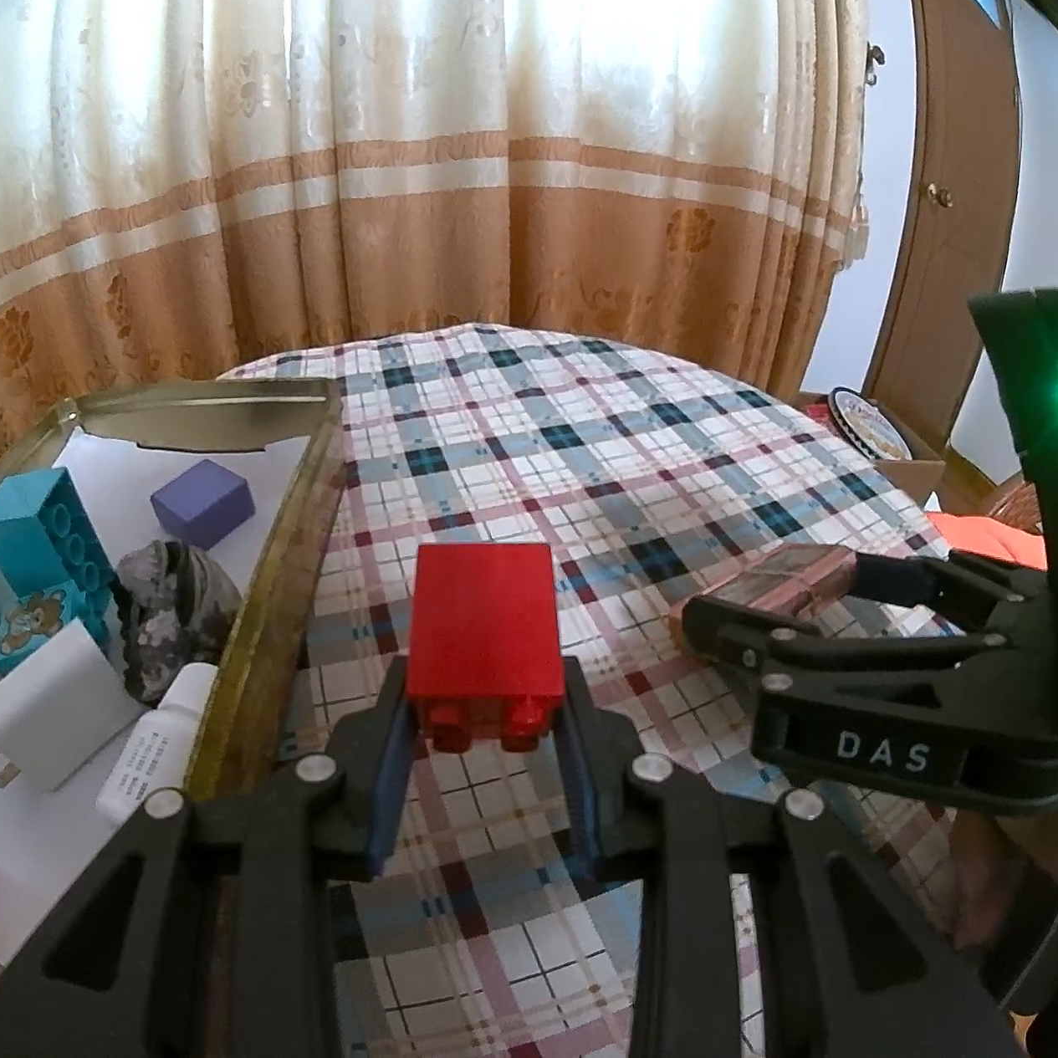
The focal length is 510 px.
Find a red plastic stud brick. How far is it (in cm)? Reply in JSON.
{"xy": [487, 631], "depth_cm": 10.4}
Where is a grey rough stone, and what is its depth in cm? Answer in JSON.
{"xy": [172, 615], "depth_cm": 14.2}
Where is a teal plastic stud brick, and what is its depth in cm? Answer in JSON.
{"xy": [43, 540], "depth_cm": 13.6}
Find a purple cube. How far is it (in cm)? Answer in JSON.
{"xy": [204, 503], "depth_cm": 20.5}
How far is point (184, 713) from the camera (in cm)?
11.7
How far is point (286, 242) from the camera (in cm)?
45.7
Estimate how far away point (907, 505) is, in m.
0.245
